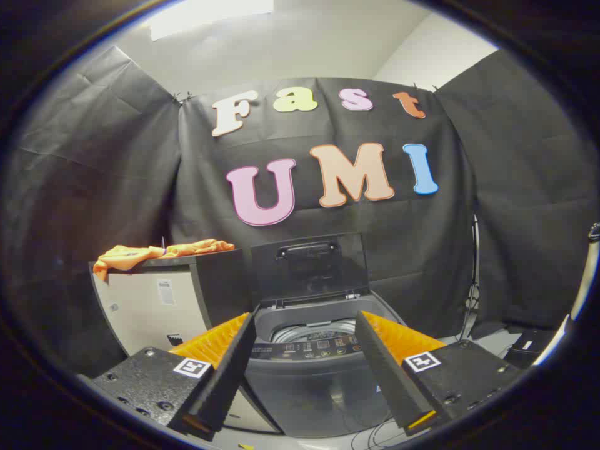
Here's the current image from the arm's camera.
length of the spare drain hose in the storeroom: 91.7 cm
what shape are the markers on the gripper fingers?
Square
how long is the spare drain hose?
The spare drain hose is listed as 91.7 cm long.
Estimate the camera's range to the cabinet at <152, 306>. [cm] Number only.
32.7
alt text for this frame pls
A fisheye view of a two-jaw gripper facing an open top-loading washing machine, with colorful letters on a black backdrop.
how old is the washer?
Can't tell from a photo
